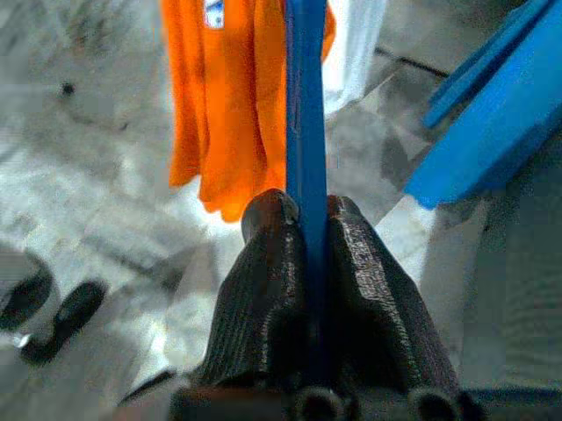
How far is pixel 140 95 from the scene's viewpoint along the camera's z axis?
996 millimetres

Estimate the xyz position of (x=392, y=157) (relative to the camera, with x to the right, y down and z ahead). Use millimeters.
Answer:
(310, -143, 1007)

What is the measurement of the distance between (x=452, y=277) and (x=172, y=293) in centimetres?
68.9

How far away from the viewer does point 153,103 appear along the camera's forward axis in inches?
39.01

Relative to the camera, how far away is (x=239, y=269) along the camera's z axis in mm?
67

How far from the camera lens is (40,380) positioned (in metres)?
0.697

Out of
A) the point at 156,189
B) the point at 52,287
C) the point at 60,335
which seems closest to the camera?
the point at 52,287

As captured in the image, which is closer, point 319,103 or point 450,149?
point 319,103

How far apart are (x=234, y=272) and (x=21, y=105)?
1147 mm

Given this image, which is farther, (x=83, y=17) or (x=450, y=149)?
(x=83, y=17)

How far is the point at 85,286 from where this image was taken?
29.91 inches

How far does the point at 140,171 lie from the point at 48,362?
46.3cm

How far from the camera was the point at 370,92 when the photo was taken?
3.581 feet

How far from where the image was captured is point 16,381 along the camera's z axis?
69.2 centimetres

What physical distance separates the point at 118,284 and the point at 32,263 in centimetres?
35.0

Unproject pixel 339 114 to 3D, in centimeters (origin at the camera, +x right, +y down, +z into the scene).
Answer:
(16.6, -27.5, 104.3)

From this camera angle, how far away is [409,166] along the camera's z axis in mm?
1003
